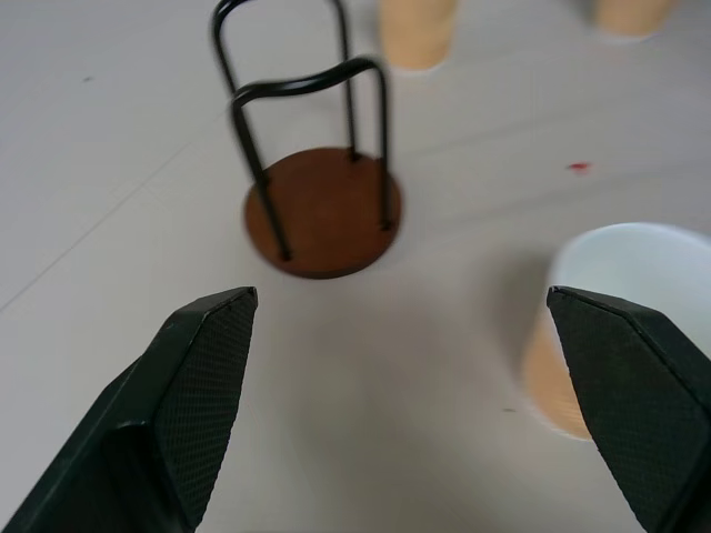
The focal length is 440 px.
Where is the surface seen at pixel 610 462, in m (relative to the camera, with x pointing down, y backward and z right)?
(0.035, -0.079, 0.046)

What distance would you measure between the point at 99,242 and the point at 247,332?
0.255 m

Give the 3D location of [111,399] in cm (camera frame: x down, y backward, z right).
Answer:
(1.9, -6.2, -3.5)

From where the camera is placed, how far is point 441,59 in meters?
0.349

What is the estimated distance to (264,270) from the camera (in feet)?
0.887

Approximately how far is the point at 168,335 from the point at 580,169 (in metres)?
0.281

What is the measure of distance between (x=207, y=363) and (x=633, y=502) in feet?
0.247

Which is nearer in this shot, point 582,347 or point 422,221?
point 582,347

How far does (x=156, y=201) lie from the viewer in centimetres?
31.2

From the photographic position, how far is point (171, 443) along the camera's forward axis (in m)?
0.063

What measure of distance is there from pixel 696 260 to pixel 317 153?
0.736ft

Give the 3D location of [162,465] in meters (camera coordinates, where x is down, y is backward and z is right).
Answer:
(0.028, -0.061, -0.027)

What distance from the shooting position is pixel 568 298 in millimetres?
97

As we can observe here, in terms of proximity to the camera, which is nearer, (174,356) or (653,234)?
(174,356)

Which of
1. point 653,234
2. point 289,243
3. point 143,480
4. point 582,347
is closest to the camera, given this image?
point 143,480

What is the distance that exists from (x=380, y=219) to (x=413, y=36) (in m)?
0.168

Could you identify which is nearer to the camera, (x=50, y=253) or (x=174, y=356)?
(x=174, y=356)

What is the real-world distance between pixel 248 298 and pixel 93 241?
25.8 centimetres

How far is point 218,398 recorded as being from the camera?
0.260 feet

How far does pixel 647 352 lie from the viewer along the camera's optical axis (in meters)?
0.070

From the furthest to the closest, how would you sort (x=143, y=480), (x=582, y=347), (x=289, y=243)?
1. (x=289, y=243)
2. (x=582, y=347)
3. (x=143, y=480)

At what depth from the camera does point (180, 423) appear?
0.065 m

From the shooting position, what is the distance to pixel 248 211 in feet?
0.955
